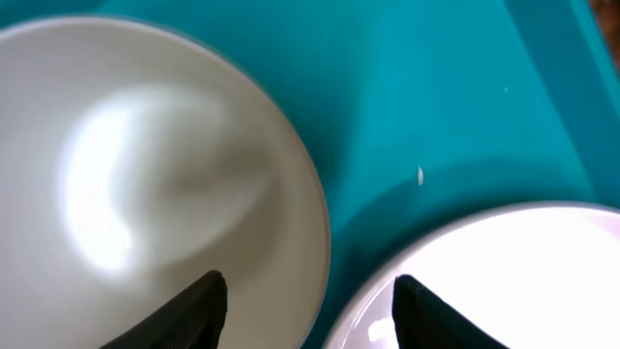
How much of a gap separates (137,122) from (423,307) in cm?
11.5

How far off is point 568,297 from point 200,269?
17.0 cm

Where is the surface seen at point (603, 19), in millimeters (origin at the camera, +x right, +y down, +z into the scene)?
(115, -61, 123)

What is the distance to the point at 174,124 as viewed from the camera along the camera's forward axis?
0.404ft

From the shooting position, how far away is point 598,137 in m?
0.127

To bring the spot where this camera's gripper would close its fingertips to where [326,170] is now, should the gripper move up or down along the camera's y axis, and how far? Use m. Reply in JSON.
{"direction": "up", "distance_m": 0.036}

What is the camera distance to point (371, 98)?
0.127 m

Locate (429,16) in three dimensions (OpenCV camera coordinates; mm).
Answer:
(46, -61, 121)

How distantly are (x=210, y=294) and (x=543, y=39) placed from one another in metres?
0.148

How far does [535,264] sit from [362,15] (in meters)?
0.131

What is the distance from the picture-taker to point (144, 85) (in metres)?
0.113

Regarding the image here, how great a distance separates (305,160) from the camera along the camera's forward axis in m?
0.126

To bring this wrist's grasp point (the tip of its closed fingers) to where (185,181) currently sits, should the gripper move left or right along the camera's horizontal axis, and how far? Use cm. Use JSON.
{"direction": "left", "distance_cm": 5.1}

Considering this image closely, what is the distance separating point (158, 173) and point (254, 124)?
0.145 feet

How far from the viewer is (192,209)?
13.2 centimetres

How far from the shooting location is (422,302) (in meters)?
0.073

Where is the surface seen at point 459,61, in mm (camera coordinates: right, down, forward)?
(59, -45, 125)

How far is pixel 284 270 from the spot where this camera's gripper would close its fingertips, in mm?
39

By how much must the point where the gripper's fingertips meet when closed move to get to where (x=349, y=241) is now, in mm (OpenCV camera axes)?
(17, -4, 45)

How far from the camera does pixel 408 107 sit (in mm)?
128

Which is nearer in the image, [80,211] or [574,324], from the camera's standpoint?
[80,211]

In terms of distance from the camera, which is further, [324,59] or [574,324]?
[574,324]

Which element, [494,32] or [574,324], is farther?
[574,324]

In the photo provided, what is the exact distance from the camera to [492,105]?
0.129m

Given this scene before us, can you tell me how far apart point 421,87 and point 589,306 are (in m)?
0.132
